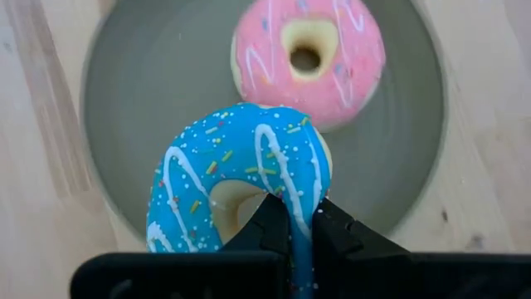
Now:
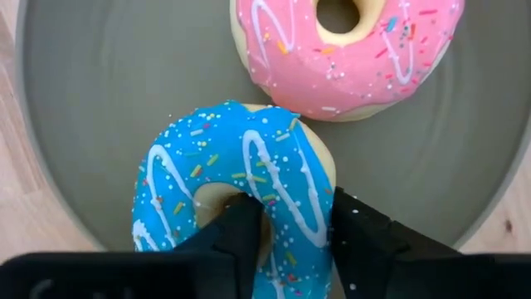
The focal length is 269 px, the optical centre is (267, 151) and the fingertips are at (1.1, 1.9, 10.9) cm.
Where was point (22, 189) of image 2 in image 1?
[57, 193]
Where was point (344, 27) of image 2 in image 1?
[309, 69]
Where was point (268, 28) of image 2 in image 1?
[256, 66]
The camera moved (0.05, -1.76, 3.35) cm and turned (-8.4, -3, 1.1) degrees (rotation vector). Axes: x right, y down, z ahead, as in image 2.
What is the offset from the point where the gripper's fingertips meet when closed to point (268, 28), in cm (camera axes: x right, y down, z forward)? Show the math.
Match in image 1: (256, 66)
Lens distortion: small
Corrected for the turn = (256, 66) rotated by (8.4, 3, -1.1) degrees = (268, 20)
Disparity in y = 20 - 28 = -8 px, too small to triangulate
Depth by eye ≈ 8.2 cm
Right of the camera = (x - centre x) · depth / focal length = (268 - 267) · 8.2 / 269 = 0.0 cm
Down from the camera = (y - centre y) · depth / focal length = (28 - 151) · 8.2 / 269 = -3.7 cm
From the fingertips = (right, down, depth) - fingertips = (0.0, -3.7, 8.2) - (1.1, 1.9, 10.9) = (-1.1, -5.6, -2.7) cm
Between the fingers? no
